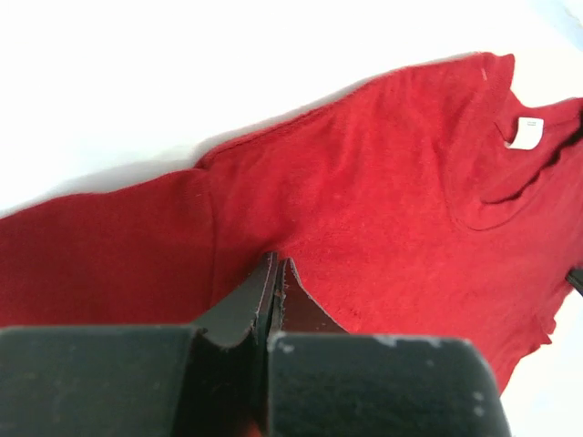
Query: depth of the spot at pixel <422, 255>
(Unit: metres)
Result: 0.218 metres
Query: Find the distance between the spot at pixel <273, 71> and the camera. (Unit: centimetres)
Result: 12.4 centimetres
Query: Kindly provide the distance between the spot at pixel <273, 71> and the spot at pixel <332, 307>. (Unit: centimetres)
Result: 11.8 centimetres
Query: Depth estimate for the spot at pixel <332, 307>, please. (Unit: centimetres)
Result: 18.6 centimetres
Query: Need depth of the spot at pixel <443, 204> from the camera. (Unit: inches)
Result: 8.2 inches
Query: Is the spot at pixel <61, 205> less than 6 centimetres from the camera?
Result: No
